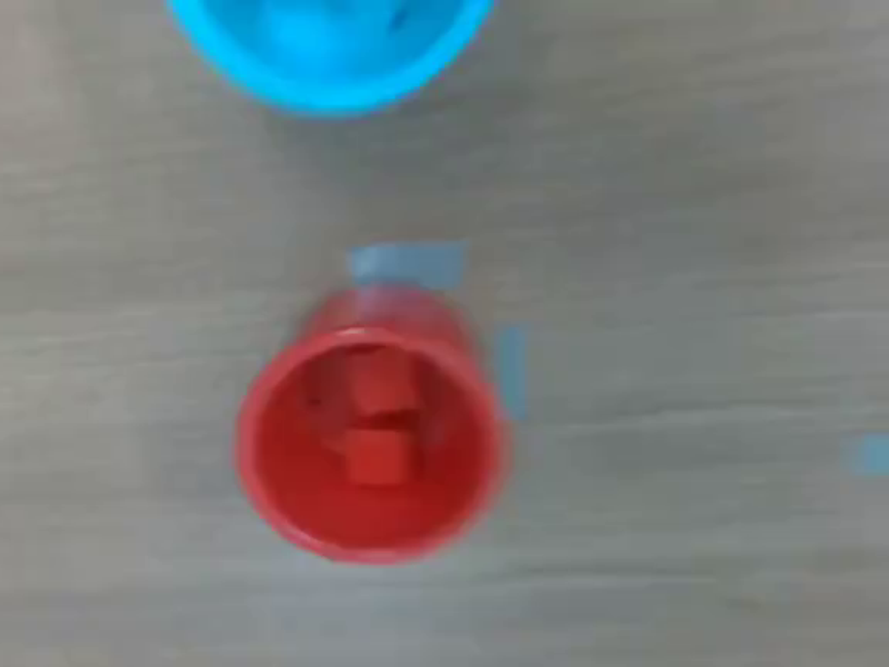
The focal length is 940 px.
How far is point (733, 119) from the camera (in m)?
0.349
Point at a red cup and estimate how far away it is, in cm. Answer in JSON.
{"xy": [369, 454], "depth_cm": 38.0}
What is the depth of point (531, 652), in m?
0.464
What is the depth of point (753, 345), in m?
0.389
